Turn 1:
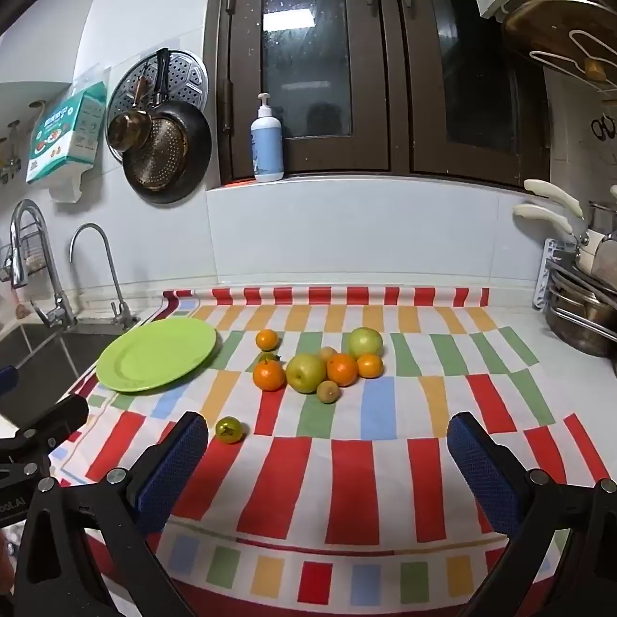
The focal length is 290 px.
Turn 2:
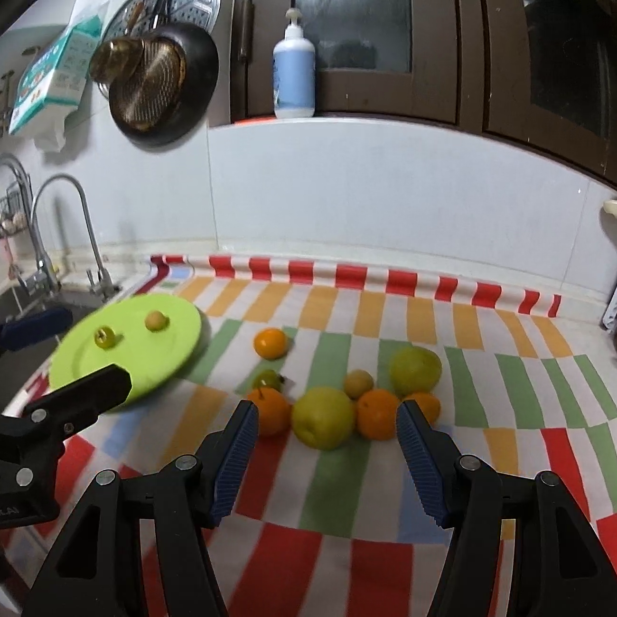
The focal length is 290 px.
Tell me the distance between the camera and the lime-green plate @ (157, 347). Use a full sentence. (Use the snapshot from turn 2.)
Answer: Looking through the camera, the lime-green plate @ (157, 347) is about 0.309 metres away.
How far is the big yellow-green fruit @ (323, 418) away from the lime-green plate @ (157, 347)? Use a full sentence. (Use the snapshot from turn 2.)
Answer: From the big yellow-green fruit @ (323, 418) to the lime-green plate @ (157, 347) it is 0.231 metres.
